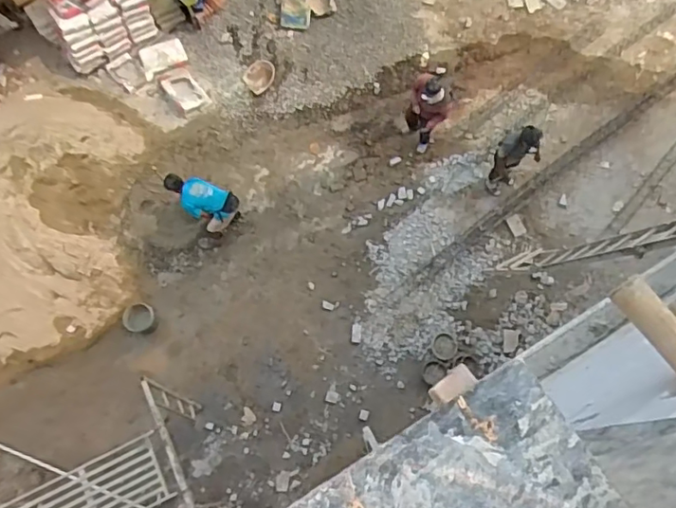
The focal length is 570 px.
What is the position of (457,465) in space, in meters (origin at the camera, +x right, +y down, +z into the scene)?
(0.088, 0.155, 0.416)

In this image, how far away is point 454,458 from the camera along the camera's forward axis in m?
0.417

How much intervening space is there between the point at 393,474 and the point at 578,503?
13.4 centimetres

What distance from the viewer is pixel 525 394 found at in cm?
43.2

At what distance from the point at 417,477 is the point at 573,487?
11.3cm

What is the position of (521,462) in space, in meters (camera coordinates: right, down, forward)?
(0.135, 0.153, 0.415)

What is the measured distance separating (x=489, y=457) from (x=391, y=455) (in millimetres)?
73

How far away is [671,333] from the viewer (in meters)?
1.000

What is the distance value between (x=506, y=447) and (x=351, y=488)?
0.118 m

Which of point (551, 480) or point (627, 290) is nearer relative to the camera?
point (551, 480)

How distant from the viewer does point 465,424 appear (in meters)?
0.425

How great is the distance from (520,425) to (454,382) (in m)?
0.103

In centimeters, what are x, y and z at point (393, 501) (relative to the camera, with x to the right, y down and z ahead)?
(4.0, 17.7, 40.7)

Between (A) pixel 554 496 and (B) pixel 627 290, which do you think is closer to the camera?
(A) pixel 554 496

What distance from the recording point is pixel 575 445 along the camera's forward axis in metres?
0.419

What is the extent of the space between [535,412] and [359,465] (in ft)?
0.453

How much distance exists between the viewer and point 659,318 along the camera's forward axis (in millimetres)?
1011

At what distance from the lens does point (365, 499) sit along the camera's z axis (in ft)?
1.331

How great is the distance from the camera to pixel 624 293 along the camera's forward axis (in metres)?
1.042

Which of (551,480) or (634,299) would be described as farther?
(634,299)

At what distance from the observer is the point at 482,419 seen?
426mm
